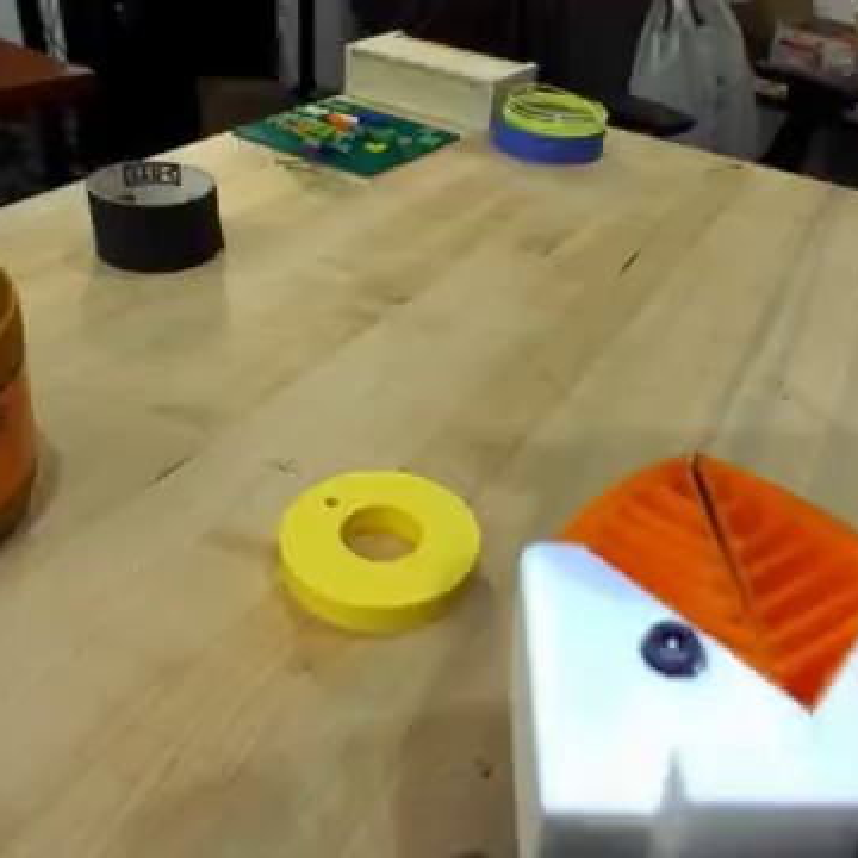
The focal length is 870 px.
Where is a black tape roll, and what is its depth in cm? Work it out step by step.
Position in the image: (151, 199)
Edge pixels: (94, 224), (214, 207)
Span in the image = √((214 - 94)² + (224 - 207)²) = 121 px
Actual span ≈ 7.9 cm
Depth = focal length · actual span / span in the image = 870 · 7.9 / 121 = 56.8 cm
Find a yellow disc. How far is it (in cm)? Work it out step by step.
Position in the image: (363, 594)
Edge pixels: (280, 551), (477, 551)
Span in the image = 477 - 280 = 197 px
Actual span ≈ 8.6 cm
Depth = focal length · actual span / span in the image = 870 · 8.6 / 197 = 38.0 cm
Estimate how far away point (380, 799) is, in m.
0.303
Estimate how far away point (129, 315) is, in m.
0.548
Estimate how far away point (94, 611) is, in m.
0.356
